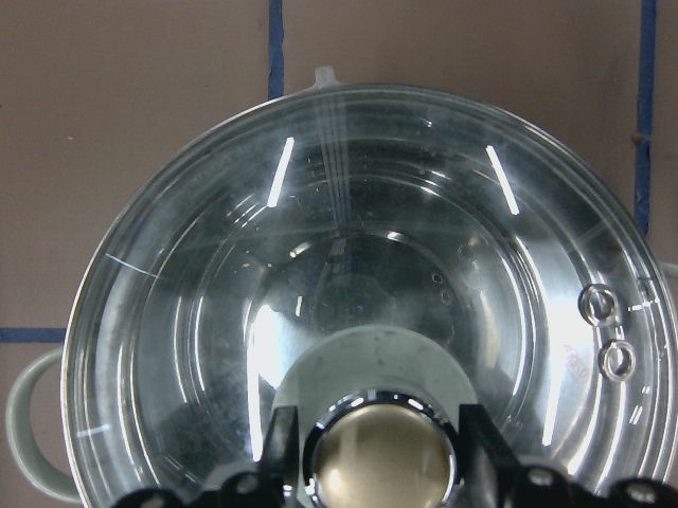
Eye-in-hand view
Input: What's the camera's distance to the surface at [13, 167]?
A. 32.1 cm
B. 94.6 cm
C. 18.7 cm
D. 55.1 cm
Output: A.
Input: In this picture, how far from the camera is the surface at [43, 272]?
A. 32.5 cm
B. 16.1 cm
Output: A.
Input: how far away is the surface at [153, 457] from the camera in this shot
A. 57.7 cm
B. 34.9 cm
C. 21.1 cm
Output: C.
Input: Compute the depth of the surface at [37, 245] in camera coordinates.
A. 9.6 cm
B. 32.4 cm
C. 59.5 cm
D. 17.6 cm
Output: B.
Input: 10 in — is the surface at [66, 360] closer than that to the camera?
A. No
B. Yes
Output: B.
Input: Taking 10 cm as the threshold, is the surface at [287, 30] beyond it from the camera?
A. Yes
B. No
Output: A.
